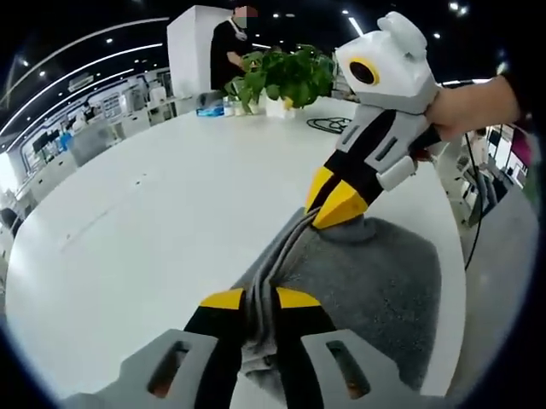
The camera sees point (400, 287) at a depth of 11.9 cm.
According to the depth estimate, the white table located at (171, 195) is 26.7 cm from the camera.
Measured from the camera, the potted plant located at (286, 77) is 46.1 cm away.
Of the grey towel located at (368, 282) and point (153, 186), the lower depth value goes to the grey towel located at (368, 282).
